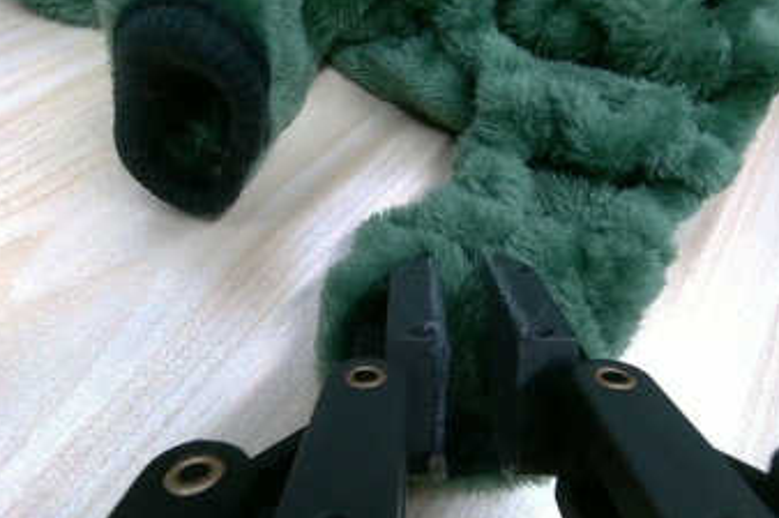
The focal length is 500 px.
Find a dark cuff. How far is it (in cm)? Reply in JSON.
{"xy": [190, 58], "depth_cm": 8.7}
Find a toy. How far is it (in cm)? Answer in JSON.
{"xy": [600, 90], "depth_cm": 12.5}
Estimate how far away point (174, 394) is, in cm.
9.8
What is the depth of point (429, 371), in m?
0.072
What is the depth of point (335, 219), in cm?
12.4
